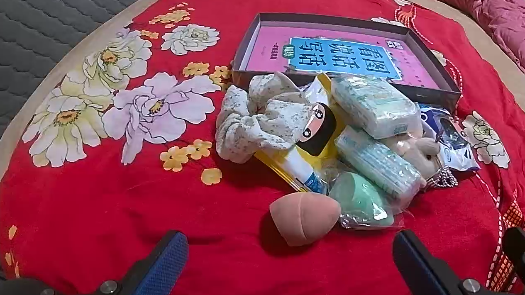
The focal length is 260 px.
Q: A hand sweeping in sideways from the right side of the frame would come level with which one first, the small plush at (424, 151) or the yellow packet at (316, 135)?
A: the small plush
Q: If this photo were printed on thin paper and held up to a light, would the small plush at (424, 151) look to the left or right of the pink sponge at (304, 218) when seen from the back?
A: left
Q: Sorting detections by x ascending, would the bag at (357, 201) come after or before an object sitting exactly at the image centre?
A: after
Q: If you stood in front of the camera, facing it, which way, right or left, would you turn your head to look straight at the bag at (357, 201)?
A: left
